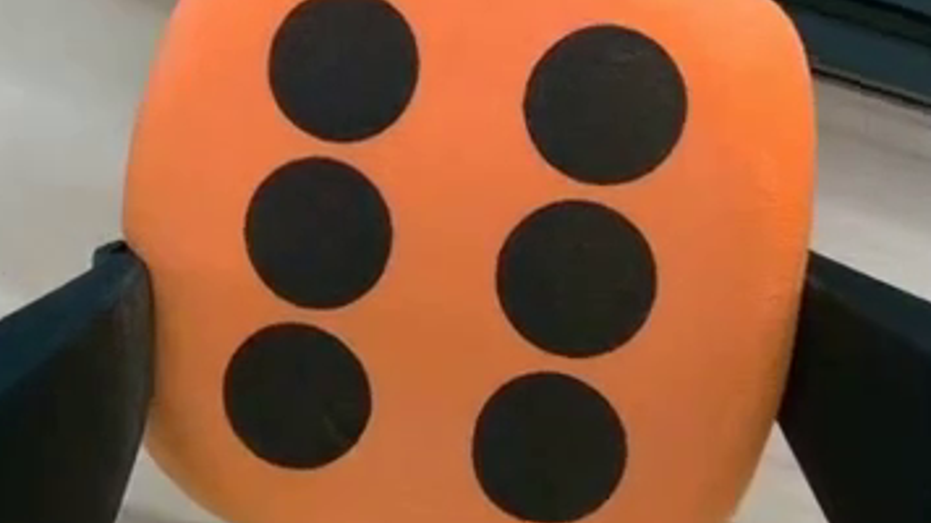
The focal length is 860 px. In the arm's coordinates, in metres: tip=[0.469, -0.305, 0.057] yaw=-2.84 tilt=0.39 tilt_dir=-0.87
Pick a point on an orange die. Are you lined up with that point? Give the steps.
Orange die: pixel (472, 166)
Spot straight below the gripper: (474, 300)
Offset right in the image ≈ 0.000 m
Offset up in the image ≈ 0.017 m
Image right, in the arm's axes = (cos(yaw), sin(yaw)) = (cos(-2.84), sin(-2.84)) = (-0.955, -0.297)
Image up, in the arm's axes = (-sin(yaw), cos(yaw)) = (0.297, -0.955)
Move = offset right × image right + offset up × image up = 0.000 × (-0.955, -0.297) + 0.017 × (0.297, -0.955) = (0.005, -0.016) m
Target = tip + move = (0.469, -0.305) + (0.005, -0.016) = (0.474, -0.321) m
Distance to move = √(0.005² + (-0.016)²) = 0.017 m
Lined up (within 0.02 m)? 0.017 < 0.02, so yes
